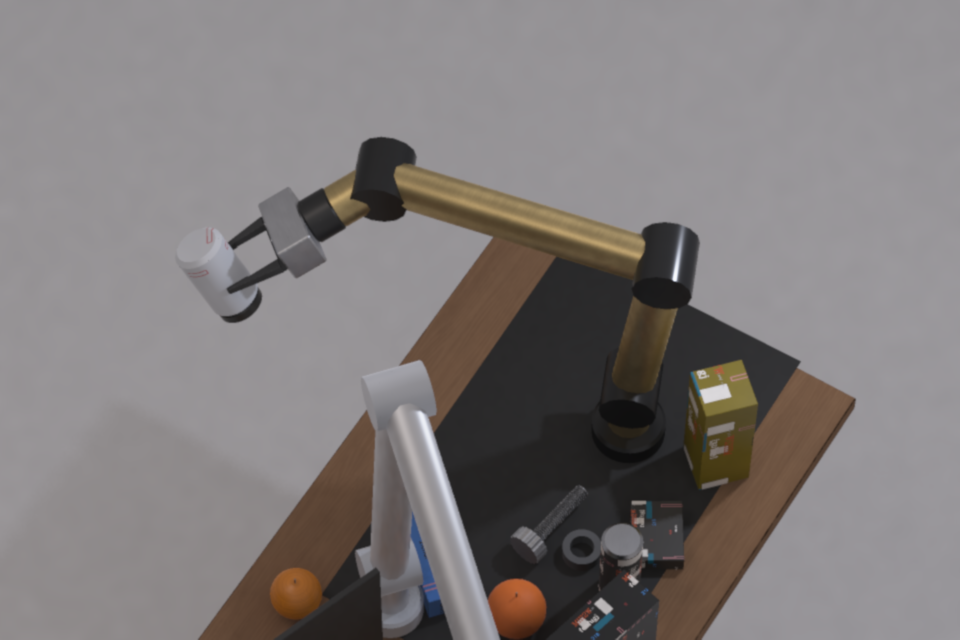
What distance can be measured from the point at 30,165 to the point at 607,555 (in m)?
1.866

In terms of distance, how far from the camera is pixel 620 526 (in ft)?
16.478

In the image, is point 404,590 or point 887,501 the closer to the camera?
point 404,590

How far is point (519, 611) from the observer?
503.6 centimetres

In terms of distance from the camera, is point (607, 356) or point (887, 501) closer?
point (607, 356)

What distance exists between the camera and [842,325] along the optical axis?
639.0cm

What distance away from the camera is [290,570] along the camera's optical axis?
5080 millimetres

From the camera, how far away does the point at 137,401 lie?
6315mm

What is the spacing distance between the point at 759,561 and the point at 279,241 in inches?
56.37

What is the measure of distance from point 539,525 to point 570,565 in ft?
0.215

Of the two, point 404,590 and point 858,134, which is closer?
point 404,590

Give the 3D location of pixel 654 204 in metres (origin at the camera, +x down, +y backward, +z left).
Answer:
(-0.189, -6.508, -0.286)

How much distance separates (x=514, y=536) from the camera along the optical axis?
512.1cm

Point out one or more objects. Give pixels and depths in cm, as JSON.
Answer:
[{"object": "bolt", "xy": [535, 538], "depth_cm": 511.4}]

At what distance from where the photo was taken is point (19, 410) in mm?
6307

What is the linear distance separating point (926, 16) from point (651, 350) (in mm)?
1865

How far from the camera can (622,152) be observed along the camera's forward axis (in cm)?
656.1

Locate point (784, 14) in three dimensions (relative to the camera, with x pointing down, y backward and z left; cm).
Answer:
(-51.6, -670.5, -51.5)
